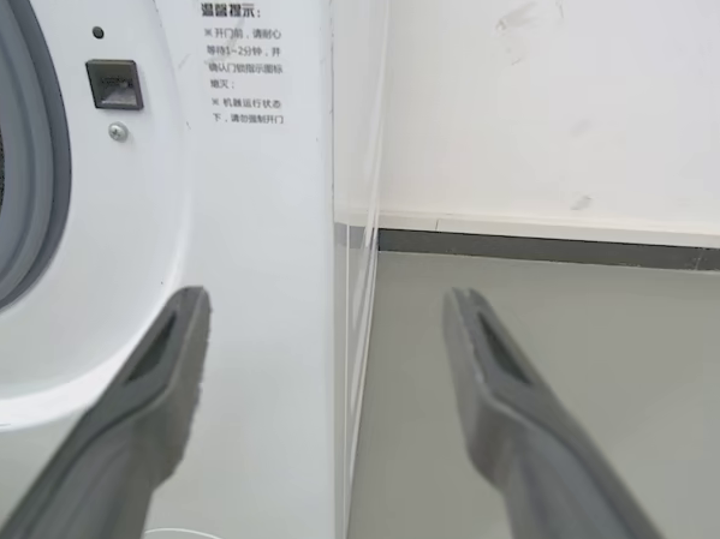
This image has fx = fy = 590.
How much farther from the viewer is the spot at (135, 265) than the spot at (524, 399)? 8.9 inches
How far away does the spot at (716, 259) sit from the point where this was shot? 36.4 inches
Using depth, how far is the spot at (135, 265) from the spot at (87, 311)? 2.2 inches
